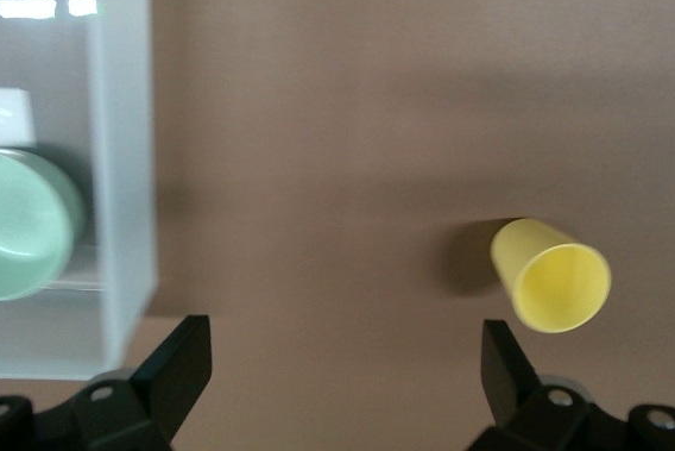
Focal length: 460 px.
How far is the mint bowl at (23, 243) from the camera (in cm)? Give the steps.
True size ≈ 10.3 cm
Edges: (39, 157), (39, 290)
Size in pixels = 290 - 157 = 133 px
Depth = focal length · true size / size in pixels = 460 · 10.3 / 133 = 35.6 cm
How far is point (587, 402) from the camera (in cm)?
10.4
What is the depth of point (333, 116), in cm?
38.4
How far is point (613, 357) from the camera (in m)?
0.480
